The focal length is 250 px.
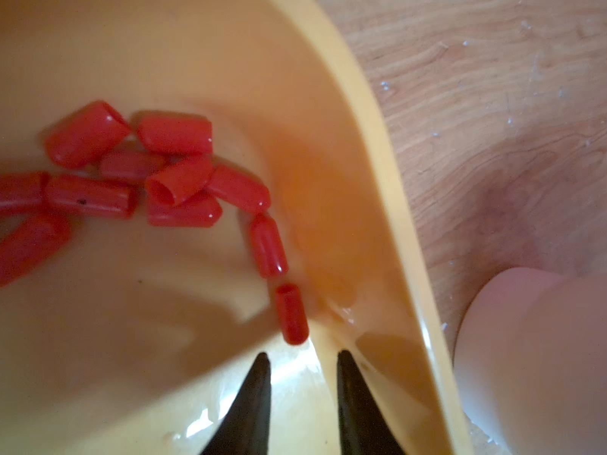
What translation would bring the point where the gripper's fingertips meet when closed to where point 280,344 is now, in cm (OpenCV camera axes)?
(-0.9, 0.0, 1.6)

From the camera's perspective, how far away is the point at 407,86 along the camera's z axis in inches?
4.99

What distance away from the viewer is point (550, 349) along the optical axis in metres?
0.110

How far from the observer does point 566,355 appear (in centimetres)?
10.4

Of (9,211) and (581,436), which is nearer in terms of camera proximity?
(9,211)

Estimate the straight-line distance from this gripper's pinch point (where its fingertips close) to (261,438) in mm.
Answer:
24

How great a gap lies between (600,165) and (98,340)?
0.315 meters

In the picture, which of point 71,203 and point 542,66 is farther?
point 542,66

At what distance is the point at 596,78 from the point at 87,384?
0.330 meters

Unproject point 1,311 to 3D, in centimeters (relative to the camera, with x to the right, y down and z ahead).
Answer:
(-9.6, 2.5, 8.1)

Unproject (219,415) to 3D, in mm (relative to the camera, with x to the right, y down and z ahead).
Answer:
(-34, 72, 107)

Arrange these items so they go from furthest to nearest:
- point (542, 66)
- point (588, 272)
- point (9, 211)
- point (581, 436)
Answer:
point (588, 272) > point (542, 66) > point (581, 436) > point (9, 211)

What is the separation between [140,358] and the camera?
0.312 ft

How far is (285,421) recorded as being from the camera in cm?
11.7

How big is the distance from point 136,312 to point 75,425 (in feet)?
0.132

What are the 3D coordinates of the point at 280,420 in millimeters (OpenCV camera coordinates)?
(-10, 80, 116)

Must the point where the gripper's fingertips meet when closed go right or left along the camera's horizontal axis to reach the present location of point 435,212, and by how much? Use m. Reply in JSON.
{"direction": "right", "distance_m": 0.072}

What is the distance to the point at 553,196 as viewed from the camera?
171 mm

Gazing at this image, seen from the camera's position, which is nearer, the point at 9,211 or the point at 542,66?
the point at 9,211

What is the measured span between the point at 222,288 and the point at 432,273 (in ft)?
0.362

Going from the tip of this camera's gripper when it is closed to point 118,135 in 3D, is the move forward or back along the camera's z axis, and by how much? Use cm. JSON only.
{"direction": "back", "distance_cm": 1.8}

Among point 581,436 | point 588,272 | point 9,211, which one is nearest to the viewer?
point 9,211

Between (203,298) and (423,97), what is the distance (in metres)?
0.138

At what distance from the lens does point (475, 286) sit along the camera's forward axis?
0.153 meters

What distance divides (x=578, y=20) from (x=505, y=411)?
232 millimetres

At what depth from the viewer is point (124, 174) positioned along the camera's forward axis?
0.081 metres

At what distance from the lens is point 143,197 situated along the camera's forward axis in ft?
0.294
